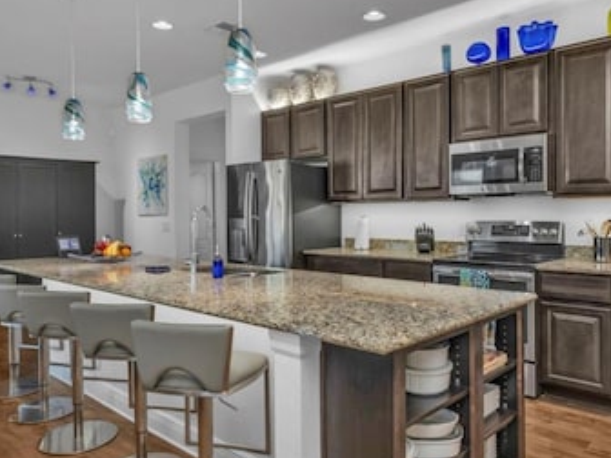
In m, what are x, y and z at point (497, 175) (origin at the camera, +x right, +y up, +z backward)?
(1.40, 0.39, -3.87)

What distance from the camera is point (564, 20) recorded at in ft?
12.7

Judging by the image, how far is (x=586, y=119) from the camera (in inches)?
136

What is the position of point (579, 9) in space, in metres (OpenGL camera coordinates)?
(1.96, 1.57, -3.81)

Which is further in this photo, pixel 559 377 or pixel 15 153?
pixel 15 153

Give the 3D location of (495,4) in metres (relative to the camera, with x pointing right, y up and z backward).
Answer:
(1.41, 1.67, -3.95)

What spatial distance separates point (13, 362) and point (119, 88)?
3.65 m

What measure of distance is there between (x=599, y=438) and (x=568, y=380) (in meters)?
0.47

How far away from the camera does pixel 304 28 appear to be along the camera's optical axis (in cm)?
426

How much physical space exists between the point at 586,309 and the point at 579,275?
209 millimetres

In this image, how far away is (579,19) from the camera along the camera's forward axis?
381cm

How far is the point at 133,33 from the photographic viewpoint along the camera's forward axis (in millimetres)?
4390

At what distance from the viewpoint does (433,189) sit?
4.30 m

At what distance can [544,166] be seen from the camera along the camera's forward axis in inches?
143

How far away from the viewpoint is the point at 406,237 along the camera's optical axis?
482cm

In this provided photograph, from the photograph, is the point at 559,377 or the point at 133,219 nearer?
the point at 559,377

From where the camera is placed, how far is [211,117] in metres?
6.28

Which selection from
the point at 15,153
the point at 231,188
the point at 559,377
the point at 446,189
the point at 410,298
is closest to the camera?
the point at 410,298

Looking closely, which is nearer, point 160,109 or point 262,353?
point 262,353

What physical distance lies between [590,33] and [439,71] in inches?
47.1

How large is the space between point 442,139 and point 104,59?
3275mm

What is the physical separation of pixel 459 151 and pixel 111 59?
133 inches

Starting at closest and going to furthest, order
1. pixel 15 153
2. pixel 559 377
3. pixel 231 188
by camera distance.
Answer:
1. pixel 559 377
2. pixel 231 188
3. pixel 15 153
